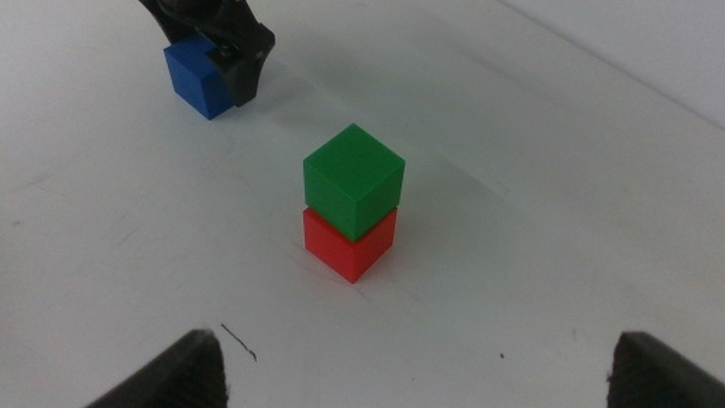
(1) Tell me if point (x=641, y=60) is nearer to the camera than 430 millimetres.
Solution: No
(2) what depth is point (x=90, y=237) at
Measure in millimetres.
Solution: About 509 millimetres
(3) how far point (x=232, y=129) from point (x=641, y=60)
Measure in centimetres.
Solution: About 41.0 centimetres
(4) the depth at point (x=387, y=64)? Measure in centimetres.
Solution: About 62.6 centimetres
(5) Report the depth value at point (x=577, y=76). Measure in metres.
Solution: About 0.628 metres
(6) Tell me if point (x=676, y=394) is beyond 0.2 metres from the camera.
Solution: No
